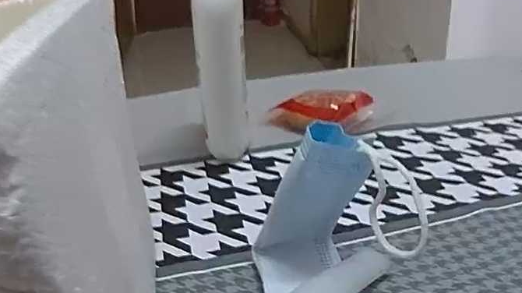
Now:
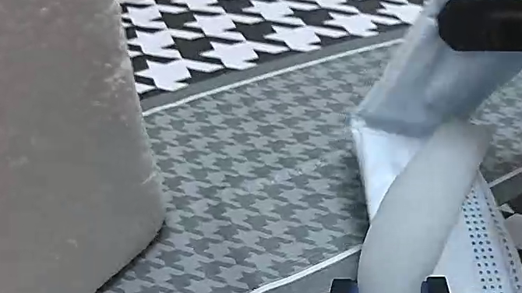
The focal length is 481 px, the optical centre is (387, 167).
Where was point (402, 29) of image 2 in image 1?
[408, 219]
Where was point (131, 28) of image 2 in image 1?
[181, 196]
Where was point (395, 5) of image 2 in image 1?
[408, 195]
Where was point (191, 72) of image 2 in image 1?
[221, 246]
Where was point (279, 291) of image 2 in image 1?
out of view
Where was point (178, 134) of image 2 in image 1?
out of view
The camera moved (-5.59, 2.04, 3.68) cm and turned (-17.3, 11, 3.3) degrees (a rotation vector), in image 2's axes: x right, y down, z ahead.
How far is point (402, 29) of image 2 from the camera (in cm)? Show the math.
Match in image 1: (408, 219)
Lens distortion: small
Corrected for the turn = (408, 219) rotated by (17.3, -11, -3.3) degrees = (313, 73)
Disparity in x = 313 - 402 = -89 px
Pixels from centre = 313 - 387 = -74 px
Depth = (focal length * move right - pixels from centre * move ahead) / disparity = (481 * (-5.59) - (-74) * 3.68) / (-89) = (-2688.79 - (-272.32)) / (-89) = -2416.47 / (-89) = 27.2 cm
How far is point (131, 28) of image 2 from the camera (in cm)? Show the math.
Match in image 1: (181, 196)
Lens distortion: too large to triangulate
Depth ~ 24.2 cm
